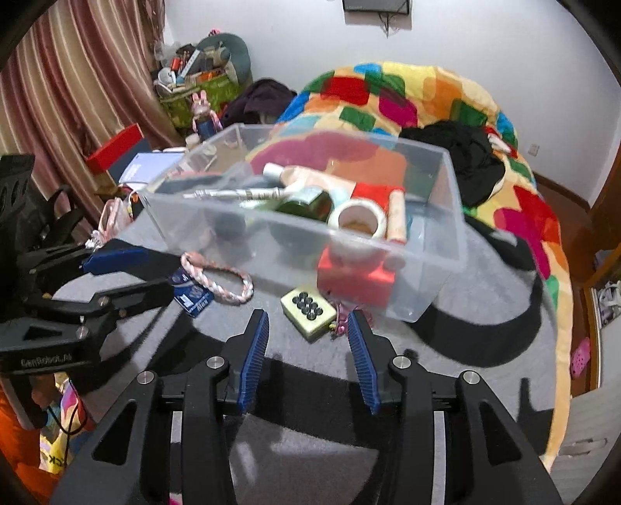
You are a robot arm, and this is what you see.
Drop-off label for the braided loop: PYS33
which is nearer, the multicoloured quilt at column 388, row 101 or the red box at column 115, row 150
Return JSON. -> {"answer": "multicoloured quilt"}
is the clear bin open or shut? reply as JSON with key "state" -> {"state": "open"}
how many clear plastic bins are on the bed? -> Just one
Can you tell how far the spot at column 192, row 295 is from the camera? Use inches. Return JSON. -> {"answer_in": 7.1}
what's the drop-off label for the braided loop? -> The braided loop's drop-off label is PYS33.
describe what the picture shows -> Black gripper jaws with blue pads face a clear plastic bin of assorted items on a grey and black blanket, with a multicoloured quilt behind it and a striped curtain to the left.
